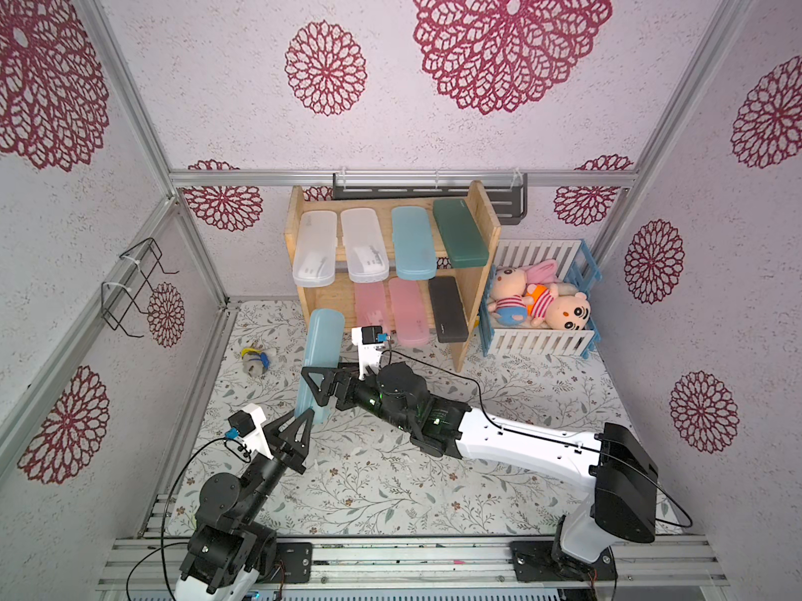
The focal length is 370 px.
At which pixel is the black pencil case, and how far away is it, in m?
(449, 315), 0.896 m
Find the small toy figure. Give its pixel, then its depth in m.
(255, 363), 1.018 m
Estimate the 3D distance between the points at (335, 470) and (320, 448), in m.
0.067
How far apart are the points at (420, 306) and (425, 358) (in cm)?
23.1
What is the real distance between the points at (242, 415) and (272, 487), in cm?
13.4
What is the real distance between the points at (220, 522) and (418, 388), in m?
0.332
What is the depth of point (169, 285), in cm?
99.1
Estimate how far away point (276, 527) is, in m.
0.801
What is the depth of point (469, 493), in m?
0.847
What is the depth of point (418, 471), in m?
0.879
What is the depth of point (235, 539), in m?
0.567
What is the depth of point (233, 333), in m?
1.157
